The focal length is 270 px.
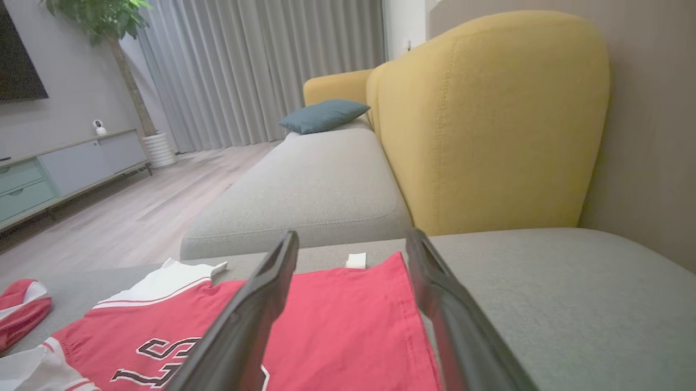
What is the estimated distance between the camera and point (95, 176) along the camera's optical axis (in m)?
2.177

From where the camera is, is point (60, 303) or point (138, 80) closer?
point (60, 303)

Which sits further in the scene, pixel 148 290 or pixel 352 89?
pixel 352 89

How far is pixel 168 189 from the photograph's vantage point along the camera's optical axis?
2.225 meters

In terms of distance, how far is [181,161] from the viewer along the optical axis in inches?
129.03

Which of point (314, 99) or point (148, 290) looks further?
point (314, 99)

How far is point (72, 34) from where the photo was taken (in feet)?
7.684

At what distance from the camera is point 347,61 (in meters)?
3.273

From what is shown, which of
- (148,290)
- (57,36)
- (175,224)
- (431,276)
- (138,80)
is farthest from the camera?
(138,80)

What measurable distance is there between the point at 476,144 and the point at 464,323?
443mm

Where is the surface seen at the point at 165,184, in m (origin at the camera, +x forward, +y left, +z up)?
(2.405, 1.662, 0.299)

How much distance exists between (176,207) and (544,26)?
204.5cm

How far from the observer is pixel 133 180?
2.739m

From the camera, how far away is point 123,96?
287.8cm

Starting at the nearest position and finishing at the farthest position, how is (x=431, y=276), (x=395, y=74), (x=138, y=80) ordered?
1. (x=431, y=276)
2. (x=395, y=74)
3. (x=138, y=80)

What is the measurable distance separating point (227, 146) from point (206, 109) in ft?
1.724

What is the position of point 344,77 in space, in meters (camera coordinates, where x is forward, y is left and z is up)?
(2.586, 0.040, 1.358)

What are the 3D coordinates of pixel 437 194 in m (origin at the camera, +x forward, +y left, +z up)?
(0.511, -0.169, 0.044)

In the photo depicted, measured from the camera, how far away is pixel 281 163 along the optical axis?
973 millimetres

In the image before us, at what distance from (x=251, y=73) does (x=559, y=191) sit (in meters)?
3.729

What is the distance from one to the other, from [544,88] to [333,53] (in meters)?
3.396

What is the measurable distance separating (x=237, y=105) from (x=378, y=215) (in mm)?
3600

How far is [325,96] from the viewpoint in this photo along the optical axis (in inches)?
103.77
